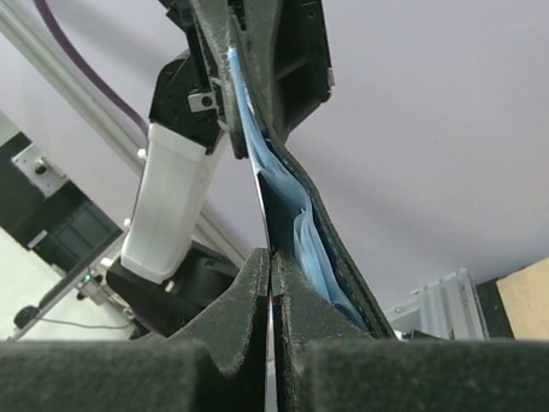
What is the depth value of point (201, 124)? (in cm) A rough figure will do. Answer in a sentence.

It's 36 cm away.

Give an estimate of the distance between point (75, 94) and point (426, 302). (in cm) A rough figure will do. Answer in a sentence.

My estimate is 64 cm.

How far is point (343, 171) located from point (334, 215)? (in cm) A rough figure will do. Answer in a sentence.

That's roughly 8 cm.

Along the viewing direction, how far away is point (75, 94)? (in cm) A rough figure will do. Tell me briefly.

70 cm or so.

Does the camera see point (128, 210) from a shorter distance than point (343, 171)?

No

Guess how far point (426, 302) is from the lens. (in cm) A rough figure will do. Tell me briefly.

Depth: 77 cm.

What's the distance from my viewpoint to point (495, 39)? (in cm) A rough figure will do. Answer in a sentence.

The depth is 58 cm.

